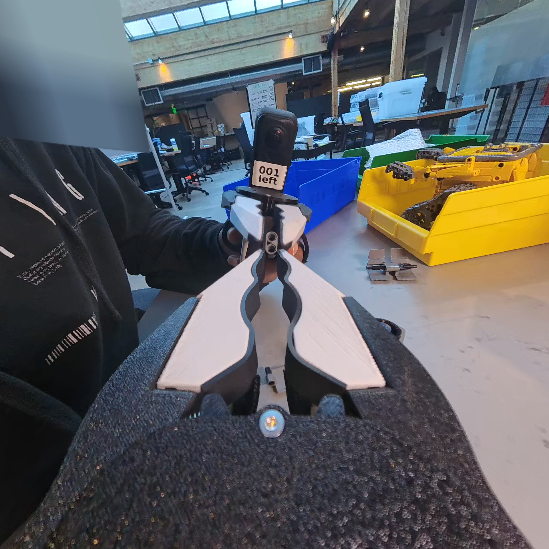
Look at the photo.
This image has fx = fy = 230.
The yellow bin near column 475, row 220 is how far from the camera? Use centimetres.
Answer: around 27.8 cm
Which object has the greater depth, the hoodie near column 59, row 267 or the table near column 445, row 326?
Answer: the table
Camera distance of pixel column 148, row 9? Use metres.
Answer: around 3.677 m
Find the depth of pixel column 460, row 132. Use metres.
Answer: around 4.559 m
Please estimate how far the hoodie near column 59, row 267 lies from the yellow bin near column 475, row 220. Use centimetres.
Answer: around 43.5 cm
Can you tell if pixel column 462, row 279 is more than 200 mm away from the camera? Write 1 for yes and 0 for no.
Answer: 1
